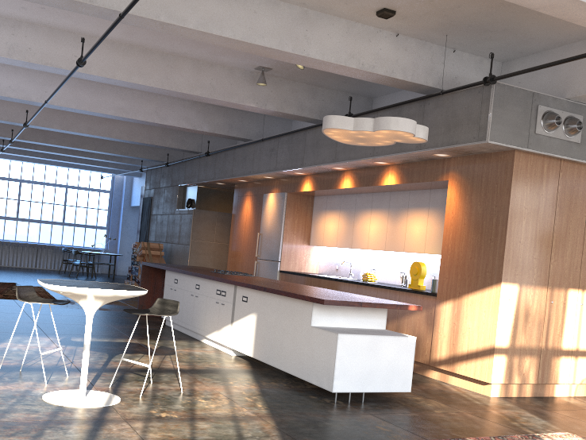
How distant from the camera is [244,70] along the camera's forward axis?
34.3 ft

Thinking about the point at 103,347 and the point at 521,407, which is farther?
the point at 103,347

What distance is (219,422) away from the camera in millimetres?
5379

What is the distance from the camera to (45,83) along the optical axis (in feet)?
39.3

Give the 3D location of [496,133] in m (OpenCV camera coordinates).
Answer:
(2.13, -0.90, 7.43)

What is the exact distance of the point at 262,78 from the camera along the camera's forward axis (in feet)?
33.5

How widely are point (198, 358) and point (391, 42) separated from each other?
431 centimetres

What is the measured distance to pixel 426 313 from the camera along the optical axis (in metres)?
8.71

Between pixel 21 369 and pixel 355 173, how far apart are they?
18.8 ft

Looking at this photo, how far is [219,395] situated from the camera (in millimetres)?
6339

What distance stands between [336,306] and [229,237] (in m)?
9.16

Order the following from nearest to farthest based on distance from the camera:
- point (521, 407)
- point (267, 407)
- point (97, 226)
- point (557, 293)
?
point (267, 407)
point (521, 407)
point (557, 293)
point (97, 226)

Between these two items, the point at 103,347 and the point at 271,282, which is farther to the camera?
the point at 271,282

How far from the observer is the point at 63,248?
24.7 meters

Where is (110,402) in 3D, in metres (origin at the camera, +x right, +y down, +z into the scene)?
(-1.49, 1.49, 5.66)

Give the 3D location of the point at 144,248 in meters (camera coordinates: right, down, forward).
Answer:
(-3.47, 0.68, 16.39)

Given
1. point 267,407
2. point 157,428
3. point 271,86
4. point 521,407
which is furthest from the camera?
point 271,86

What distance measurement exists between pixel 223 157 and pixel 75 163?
8.94 meters

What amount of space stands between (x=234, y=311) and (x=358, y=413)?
117 inches

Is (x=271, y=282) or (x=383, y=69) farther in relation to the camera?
(x=271, y=282)

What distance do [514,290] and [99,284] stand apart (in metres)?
4.46

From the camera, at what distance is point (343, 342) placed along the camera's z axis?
6508 mm

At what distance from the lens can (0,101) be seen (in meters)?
14.3
